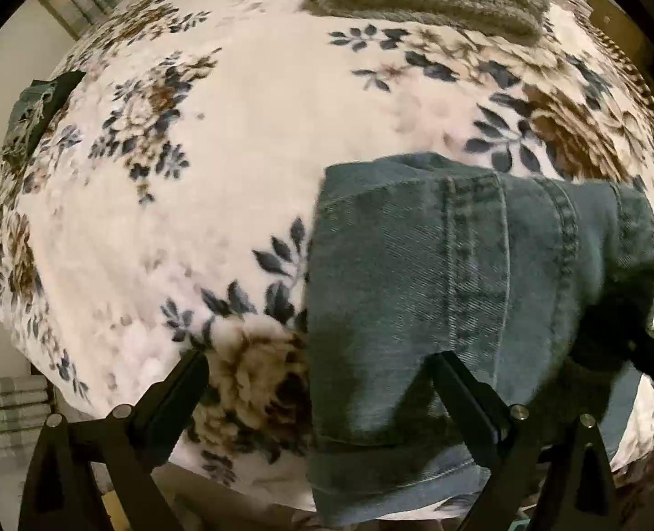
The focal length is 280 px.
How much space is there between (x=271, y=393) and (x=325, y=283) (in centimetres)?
8.6

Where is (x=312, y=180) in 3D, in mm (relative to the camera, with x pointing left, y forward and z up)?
(9, 176, 57)

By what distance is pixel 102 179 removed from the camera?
0.693 feet

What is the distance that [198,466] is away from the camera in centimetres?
16.9

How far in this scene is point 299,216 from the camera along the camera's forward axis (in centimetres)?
17.3

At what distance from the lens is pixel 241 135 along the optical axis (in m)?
0.191

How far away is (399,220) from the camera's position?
5.25 inches

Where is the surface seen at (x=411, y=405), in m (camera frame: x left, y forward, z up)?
(-0.042, 0.119, -0.069)

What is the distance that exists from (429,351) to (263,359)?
105 mm

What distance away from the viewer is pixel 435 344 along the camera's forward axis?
0.400 ft

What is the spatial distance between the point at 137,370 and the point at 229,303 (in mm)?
115

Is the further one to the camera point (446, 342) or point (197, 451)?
point (197, 451)

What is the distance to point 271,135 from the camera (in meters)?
0.187

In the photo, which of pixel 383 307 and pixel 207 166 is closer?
pixel 383 307

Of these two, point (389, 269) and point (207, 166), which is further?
point (207, 166)

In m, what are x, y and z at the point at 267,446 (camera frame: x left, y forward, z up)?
(0.042, 0.163, -0.130)

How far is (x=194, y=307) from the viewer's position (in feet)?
0.591

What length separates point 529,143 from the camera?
0.160 metres

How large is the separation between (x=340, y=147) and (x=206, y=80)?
0.177m

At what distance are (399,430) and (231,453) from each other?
13.6 centimetres

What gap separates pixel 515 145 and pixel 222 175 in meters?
0.227
